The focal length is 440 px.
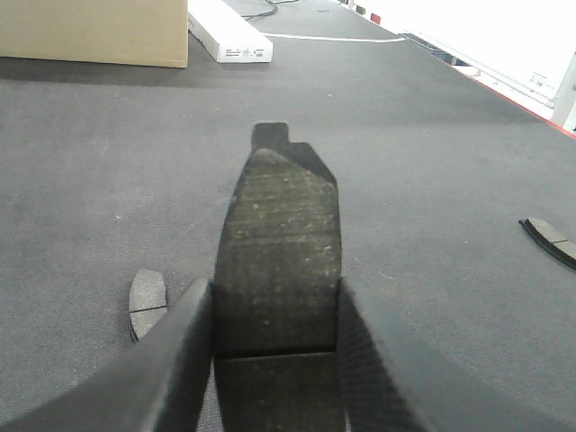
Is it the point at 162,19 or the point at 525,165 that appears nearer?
the point at 525,165

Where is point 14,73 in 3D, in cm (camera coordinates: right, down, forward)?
(-49.9, -23.6, 85.2)

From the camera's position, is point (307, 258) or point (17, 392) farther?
point (17, 392)

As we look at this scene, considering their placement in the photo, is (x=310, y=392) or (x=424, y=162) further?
(x=424, y=162)

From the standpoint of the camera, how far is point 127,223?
517 mm

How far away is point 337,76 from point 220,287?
1.029m

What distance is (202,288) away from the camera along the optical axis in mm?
119

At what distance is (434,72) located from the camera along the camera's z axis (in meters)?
1.204

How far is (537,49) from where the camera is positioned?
104.7 centimetres

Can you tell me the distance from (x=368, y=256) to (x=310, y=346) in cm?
41.2

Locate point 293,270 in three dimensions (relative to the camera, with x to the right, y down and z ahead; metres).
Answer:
(0.005, 0.020, 0.120)

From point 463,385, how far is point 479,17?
1.370m

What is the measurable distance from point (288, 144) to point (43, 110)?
72.4cm

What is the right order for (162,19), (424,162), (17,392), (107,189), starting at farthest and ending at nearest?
(162,19), (424,162), (107,189), (17,392)

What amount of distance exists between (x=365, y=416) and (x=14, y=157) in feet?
2.117

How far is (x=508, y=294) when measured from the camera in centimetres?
49.3

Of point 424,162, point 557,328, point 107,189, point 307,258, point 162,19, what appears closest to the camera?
point 307,258

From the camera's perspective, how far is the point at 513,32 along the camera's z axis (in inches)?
43.88

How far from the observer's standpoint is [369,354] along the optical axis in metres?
0.089

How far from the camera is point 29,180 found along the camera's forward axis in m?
0.567

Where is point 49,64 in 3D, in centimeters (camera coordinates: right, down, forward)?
(-46.3, -27.2, 91.4)

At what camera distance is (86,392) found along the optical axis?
0.238 feet

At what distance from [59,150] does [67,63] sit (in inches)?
14.91
